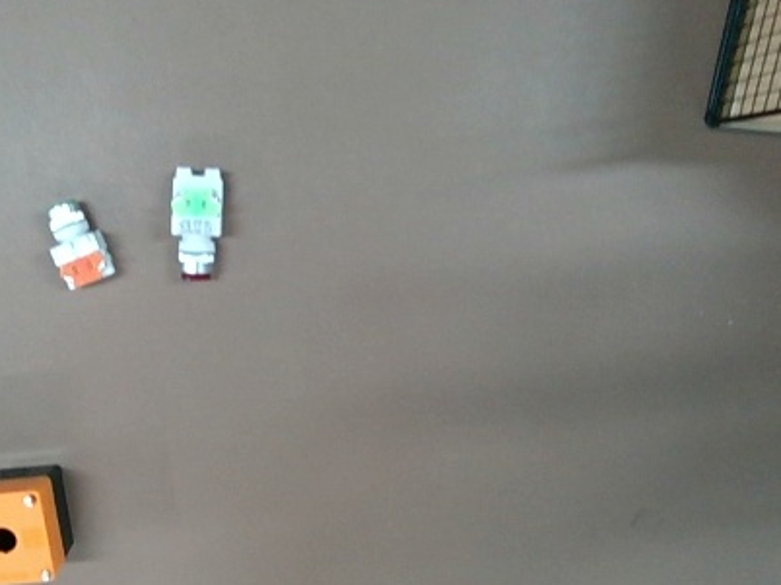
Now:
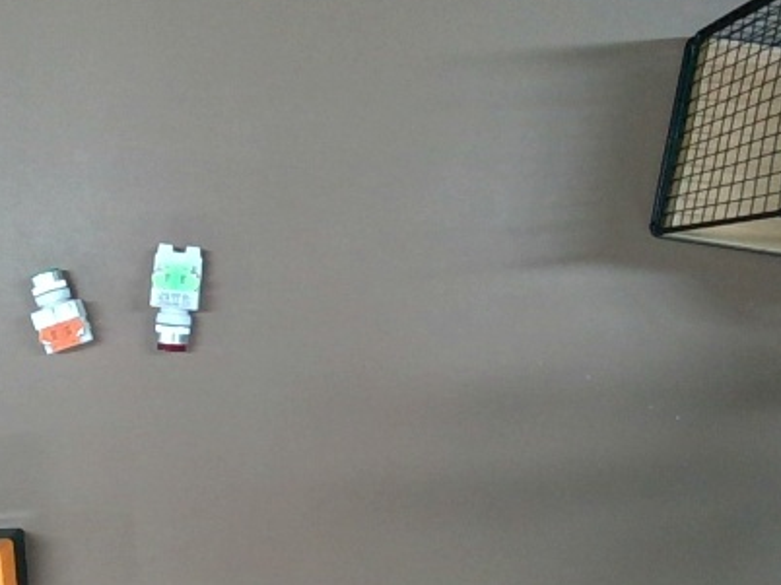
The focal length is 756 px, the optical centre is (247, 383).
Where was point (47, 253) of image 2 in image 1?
[62, 184]
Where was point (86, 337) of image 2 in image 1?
[108, 270]
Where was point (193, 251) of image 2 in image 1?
[212, 174]
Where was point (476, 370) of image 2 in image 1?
[515, 283]
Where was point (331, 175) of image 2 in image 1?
[355, 82]
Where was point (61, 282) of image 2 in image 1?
[78, 215]
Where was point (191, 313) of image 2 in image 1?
[214, 240]
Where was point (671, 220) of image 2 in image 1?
[729, 109]
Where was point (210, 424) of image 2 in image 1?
[241, 352]
